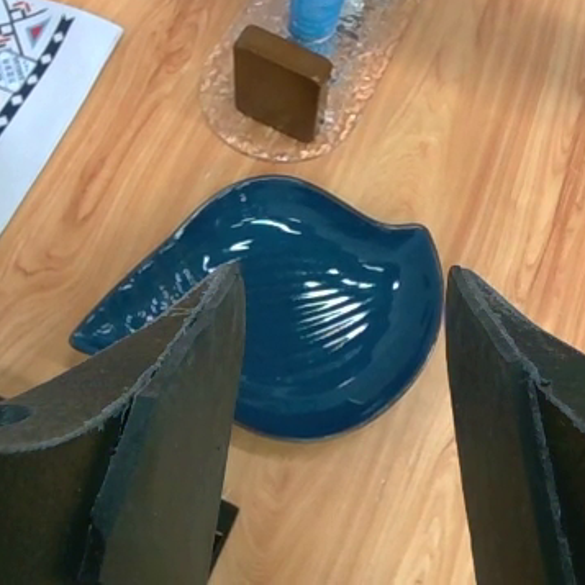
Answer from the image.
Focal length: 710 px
How wide is the brown wooden block located at column 282, row 69 from the gripper's point of view (centimeters)? Return JSON.
Answer: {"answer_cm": 6.2}
Can you estimate how far the brown wooden block located at column 282, row 69 is from the dark blue leaf-shaped dish located at column 340, row 272 (centimeters)? Return JSON.
Answer: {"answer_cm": 12.7}
Give the depth of the dark blue leaf-shaped dish located at column 340, row 272 relative to the camera. (Unit: centimeters) Return JSON.
Answer: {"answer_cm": 43.2}
